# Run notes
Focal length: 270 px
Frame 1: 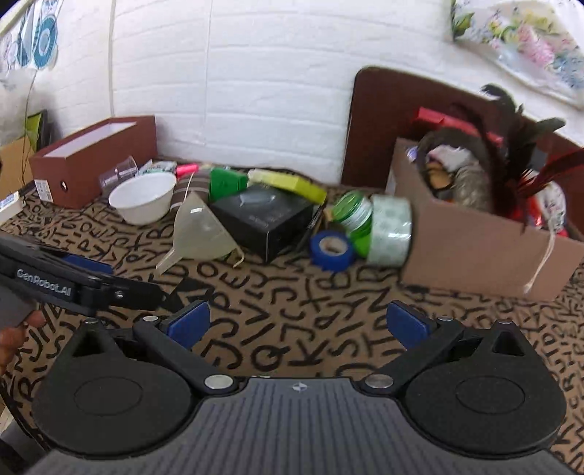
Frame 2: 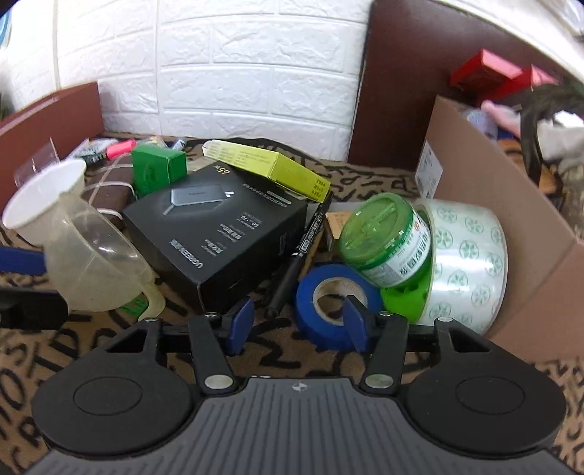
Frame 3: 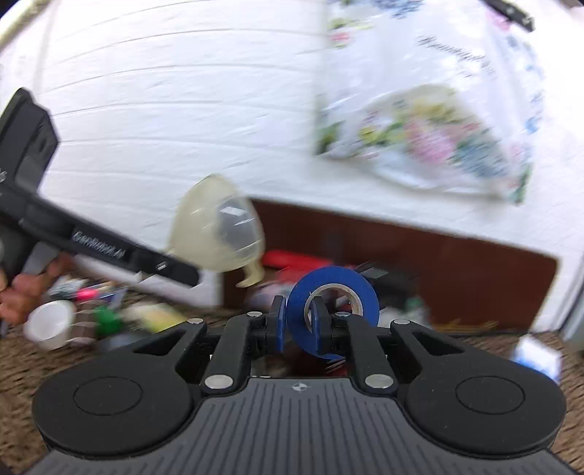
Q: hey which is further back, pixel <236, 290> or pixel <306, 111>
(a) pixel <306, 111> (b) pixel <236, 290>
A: (b)
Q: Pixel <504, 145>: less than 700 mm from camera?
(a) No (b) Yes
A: (b)
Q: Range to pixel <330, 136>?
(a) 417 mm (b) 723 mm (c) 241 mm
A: (a)
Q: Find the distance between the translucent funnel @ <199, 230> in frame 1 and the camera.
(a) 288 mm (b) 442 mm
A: (a)
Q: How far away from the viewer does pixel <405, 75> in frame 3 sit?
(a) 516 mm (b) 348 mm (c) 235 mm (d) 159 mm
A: (b)
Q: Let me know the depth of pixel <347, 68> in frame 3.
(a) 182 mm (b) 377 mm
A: (b)
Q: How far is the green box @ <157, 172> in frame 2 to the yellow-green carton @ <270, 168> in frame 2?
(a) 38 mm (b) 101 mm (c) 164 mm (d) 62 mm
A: (b)
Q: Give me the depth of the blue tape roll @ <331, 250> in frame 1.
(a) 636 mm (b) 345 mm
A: (b)
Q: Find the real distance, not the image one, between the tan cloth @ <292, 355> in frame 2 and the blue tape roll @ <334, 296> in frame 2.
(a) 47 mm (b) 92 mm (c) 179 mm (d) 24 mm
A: (a)
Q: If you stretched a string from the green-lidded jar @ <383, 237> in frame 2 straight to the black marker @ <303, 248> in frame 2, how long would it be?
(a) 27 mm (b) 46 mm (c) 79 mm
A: (c)
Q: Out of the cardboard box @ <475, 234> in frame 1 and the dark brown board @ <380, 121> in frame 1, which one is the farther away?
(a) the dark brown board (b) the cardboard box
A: (a)
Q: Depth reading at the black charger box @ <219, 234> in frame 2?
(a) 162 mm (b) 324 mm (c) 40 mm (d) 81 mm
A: (a)
